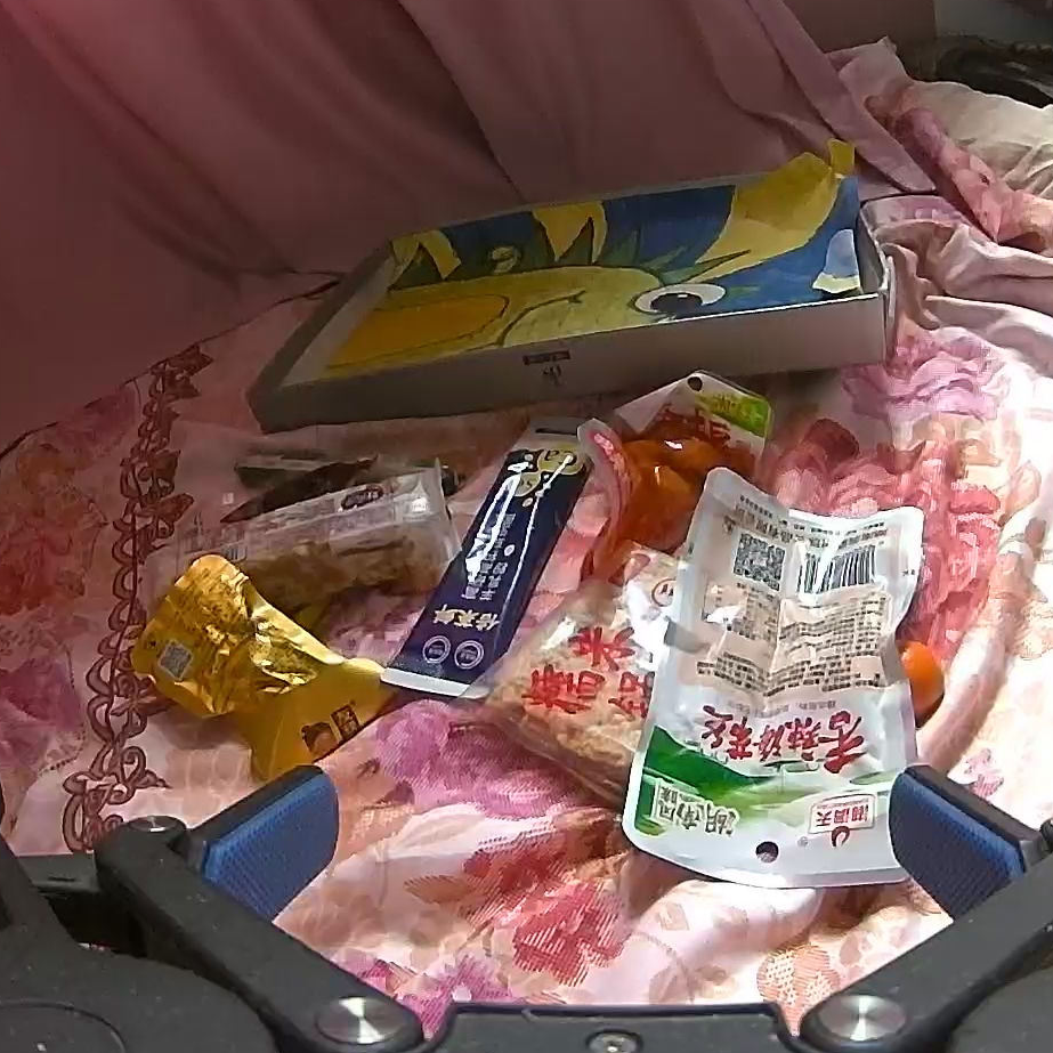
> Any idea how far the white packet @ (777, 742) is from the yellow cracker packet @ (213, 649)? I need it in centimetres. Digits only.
22.4
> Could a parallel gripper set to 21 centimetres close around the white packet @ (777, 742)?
yes
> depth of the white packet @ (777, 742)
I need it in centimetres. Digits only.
27.7
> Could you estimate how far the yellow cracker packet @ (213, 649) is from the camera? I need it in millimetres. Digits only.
322
